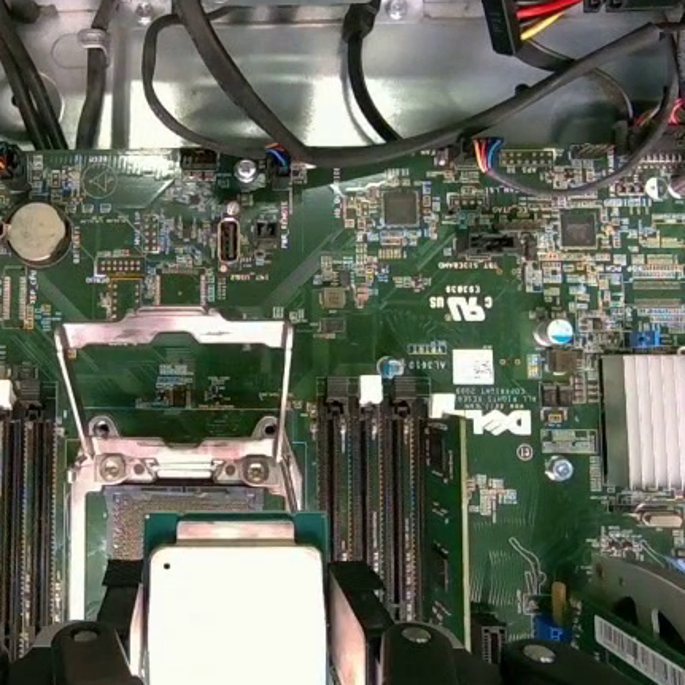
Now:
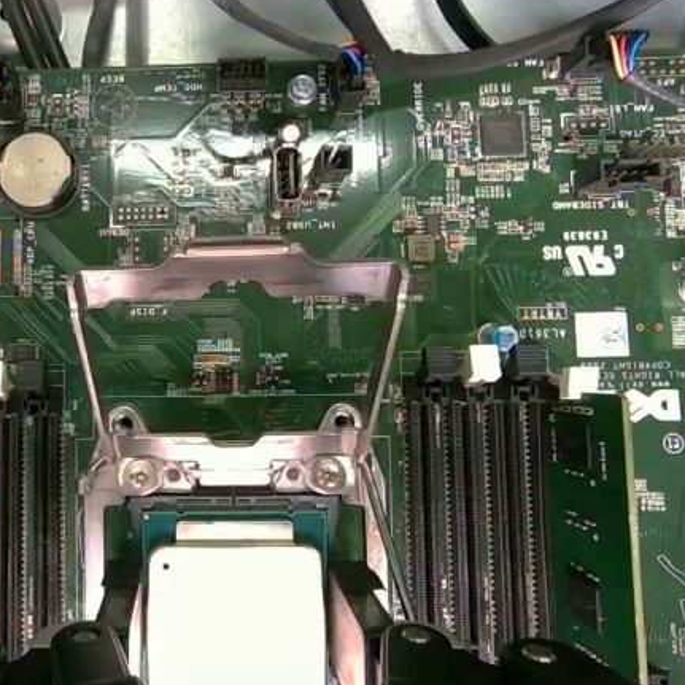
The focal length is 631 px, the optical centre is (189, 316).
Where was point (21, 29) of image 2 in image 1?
[28, 113]
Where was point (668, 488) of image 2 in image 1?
[519, 487]
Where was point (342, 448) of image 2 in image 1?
[265, 451]
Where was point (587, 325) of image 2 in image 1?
[461, 359]
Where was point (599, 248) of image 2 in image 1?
[473, 299]
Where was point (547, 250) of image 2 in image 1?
[433, 300]
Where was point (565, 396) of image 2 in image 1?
[431, 415]
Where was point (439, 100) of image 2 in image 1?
[352, 181]
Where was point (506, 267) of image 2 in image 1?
[400, 313]
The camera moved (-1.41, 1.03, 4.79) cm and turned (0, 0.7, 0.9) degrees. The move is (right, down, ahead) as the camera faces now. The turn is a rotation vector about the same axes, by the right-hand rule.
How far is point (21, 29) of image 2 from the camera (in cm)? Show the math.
Match in image 1: (28, 113)
Lens distortion: small
Without the rotation = (28, 113) rotated by (0, -0.7, -0.9) degrees = (17, 115)
Disparity in y = 115 - 29 = 86 px
Pixels from centre = 115 - 316 = -201 px
Depth = (focal length * move down - pixels from centre * move ahead) / disparity = (631 * 1.03 - (-201) * 4.79) / 86 = (649.93 - (-962.79)) / 86 = 1612.72 / 86 = 18.8 cm
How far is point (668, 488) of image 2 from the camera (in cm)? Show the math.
Match in image 1: (519, 487)
Lens distortion: too large to triangulate
Depth by eye ≈ 15.5 cm
